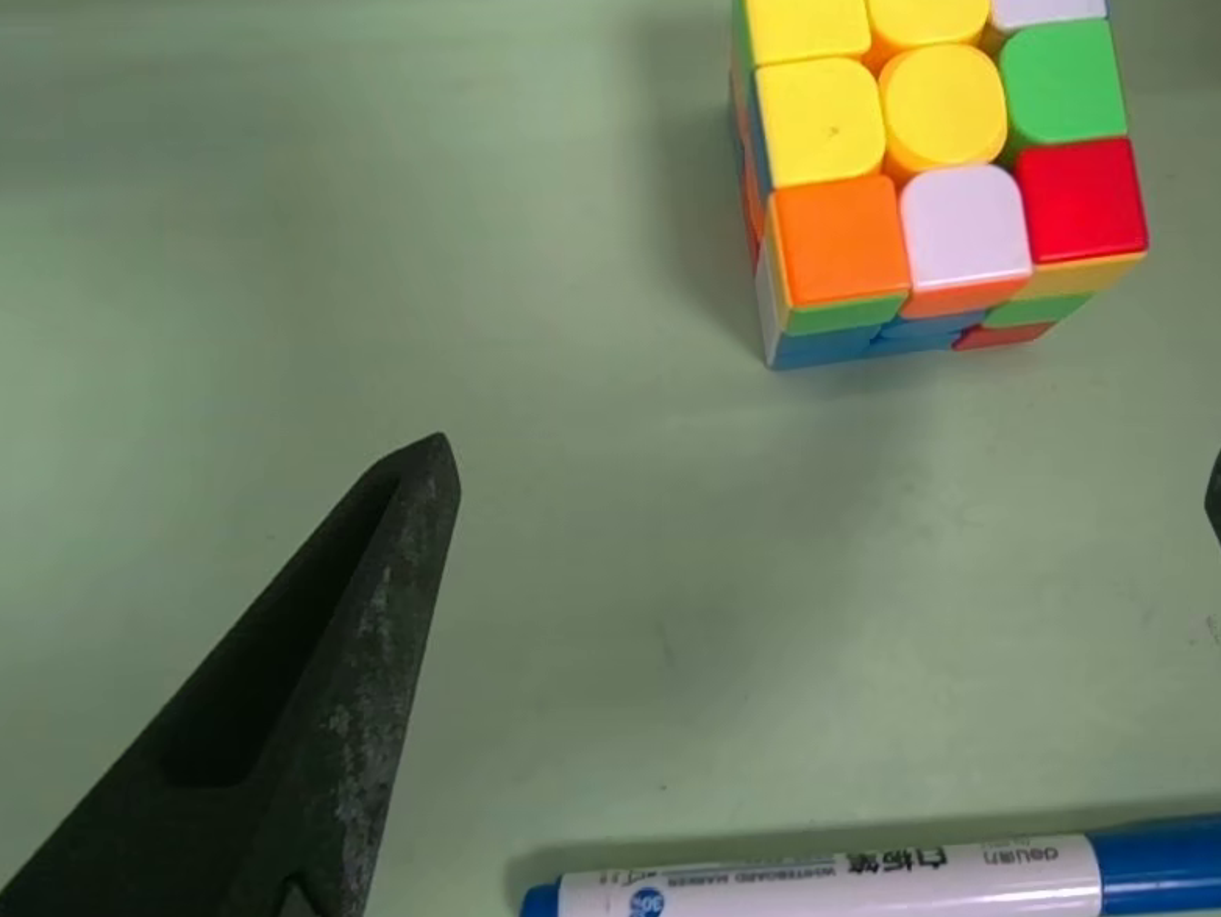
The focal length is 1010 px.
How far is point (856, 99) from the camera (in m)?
0.150
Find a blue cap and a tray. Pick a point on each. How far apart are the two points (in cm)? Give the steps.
Blue cap: pixel (1210, 863), depth ≈ 18.8 cm
Tray: pixel (233, 214), depth ≈ 20.0 cm
Difference across the image ≈ 22.8 cm
Depth difference = 20.0 − 18.8 = 1.2 cm
Straight-line distance = √(difference across the image² + depth difference²) = √(22.8² + 1.2²) = 22.8 cm
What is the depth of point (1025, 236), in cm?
15.0
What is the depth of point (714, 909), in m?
0.181
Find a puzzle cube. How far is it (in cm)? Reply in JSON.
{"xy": [926, 89], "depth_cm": 15.0}
